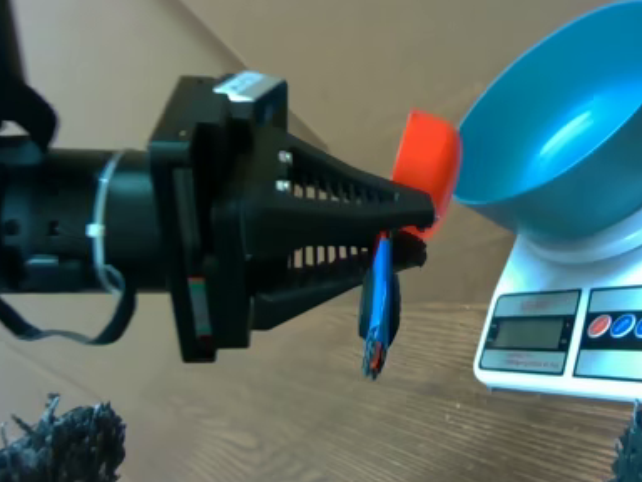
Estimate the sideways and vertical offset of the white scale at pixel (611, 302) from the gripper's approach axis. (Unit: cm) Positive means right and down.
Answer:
[13.4, 9.0]
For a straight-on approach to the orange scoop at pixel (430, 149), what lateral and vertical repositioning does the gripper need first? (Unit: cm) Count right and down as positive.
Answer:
[2.4, -0.5]
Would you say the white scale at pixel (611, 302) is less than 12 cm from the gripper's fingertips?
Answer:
nope
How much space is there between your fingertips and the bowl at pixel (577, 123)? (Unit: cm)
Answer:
36.5
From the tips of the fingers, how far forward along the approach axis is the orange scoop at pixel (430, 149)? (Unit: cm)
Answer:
16.9
